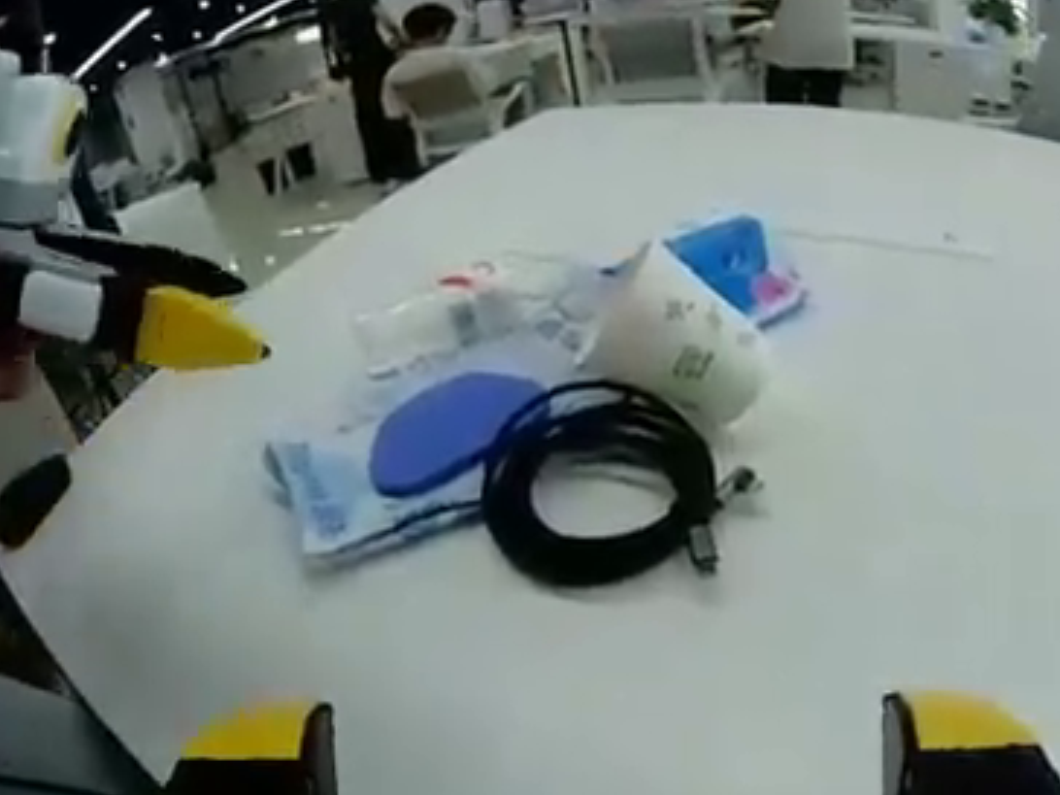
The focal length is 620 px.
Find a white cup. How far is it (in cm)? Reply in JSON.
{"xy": [668, 339], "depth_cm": 28.1}
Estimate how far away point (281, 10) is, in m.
3.831
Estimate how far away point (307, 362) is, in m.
0.452
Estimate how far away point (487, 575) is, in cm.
27.1
